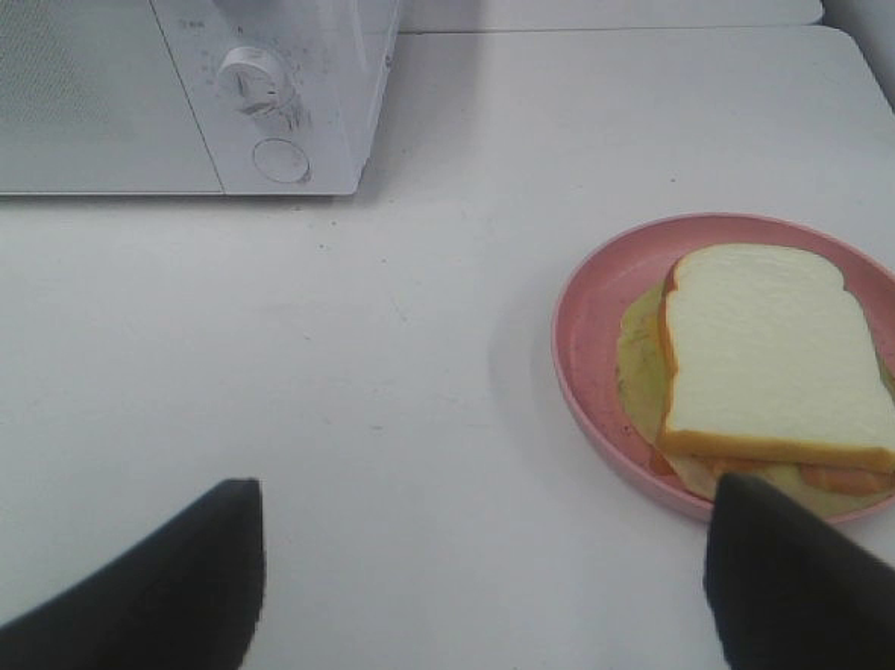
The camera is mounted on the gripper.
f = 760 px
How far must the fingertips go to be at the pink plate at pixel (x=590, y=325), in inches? ~13.4 in.
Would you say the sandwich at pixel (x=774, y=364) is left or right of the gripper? Right.
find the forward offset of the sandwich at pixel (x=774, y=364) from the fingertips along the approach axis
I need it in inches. ~9.6 in.
